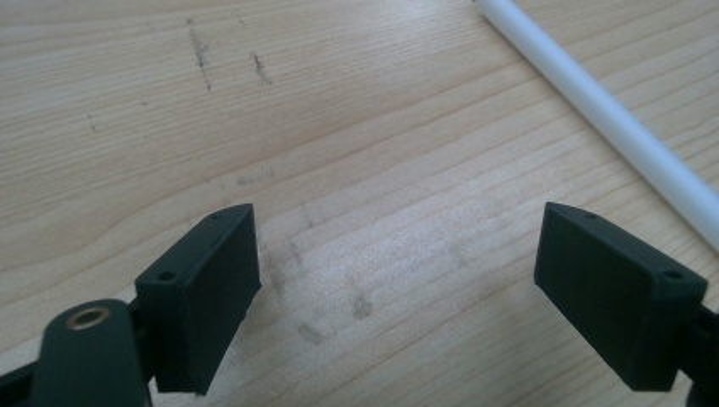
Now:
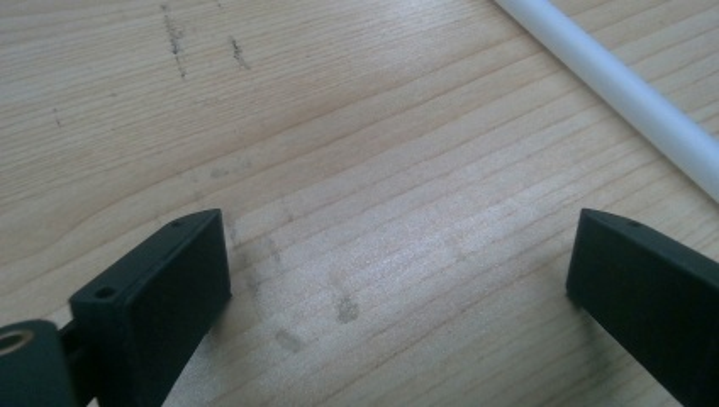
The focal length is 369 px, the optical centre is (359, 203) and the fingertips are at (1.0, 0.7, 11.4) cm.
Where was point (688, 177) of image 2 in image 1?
[661, 196]
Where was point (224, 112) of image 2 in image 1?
[248, 124]
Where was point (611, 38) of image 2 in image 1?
[598, 68]
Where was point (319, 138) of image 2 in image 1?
[336, 151]
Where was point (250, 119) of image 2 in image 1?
[272, 131]
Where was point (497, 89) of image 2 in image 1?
[497, 111]
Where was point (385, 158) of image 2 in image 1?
[396, 172]
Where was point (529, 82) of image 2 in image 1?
[526, 106]
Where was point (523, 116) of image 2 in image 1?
[519, 137]
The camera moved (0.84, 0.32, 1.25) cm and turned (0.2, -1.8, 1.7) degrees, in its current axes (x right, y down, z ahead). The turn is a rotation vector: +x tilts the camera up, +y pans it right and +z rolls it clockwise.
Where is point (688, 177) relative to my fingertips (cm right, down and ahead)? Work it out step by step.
Same point in image 1: (661, 196)
Lens distortion: small
Corrected for the turn = (661, 196) rotated by (-0.2, 1.8, -1.7) degrees = (681, 188)
Parallax in y = 188 − 177 = 11 px
Pixels from centre = 188 − 203 = -15 px
Depth = (focal length × move down − pixels from centre × move ahead) ÷ parallax = (369 × 0.32 − (-15) × 1.25) ÷ 11 = (118.08 − (-18.75)) ÷ 11 = 136.83 ÷ 11 = 12.4 cm
Right of the camera = (x − centre x) × depth ÷ focal length = (688 − 359) × 12.4 ÷ 369 = 11.1 cm
Down from the camera = (y − centre y) × depth ÷ focal length = (177 − 203) × 12.4 ÷ 369 = -0.9 cm
Offset = (right, down, depth) − fingertips = (11.1, -0.9, 12.4) − (1.0, 0.7, 11.4) = (10.1, -1.6, 1.0) cm
Between the fingers? no
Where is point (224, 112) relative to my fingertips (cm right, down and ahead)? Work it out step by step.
Same point in image 1: (248, 124)
Lens distortion: small
Corrected for the turn = (248, 124) rotated by (-0.2, 1.8, -1.7) degrees = (258, 129)
Parallax in x = 258 − 224 = 34 px
Pixels from centre = 258 − 359 = -101 px
Depth = (focal length × move right − pixels from centre × move ahead) ÷ parallax = (369 × 0.84 − (-101) × 1.25) ÷ 34 = (309.96 − (-126.25)) ÷ 34 = 436.21 ÷ 34 = 12.8 cm
Right of the camera = (x − centre x) × depth ÷ focal length = (224 − 359) × 12.8 ÷ 369 = -4.7 cm
Down from the camera = (y − centre y) × depth ÷ focal length = (112 − 203) × 12.8 ÷ 369 = -3.2 cm
Offset = (right, down, depth) − fingertips = (-4.7, -3.2, 12.8) − (1.0, 0.7, 11.4) = (-5.7, -3.9, 1.4) cm
Between the fingers? no
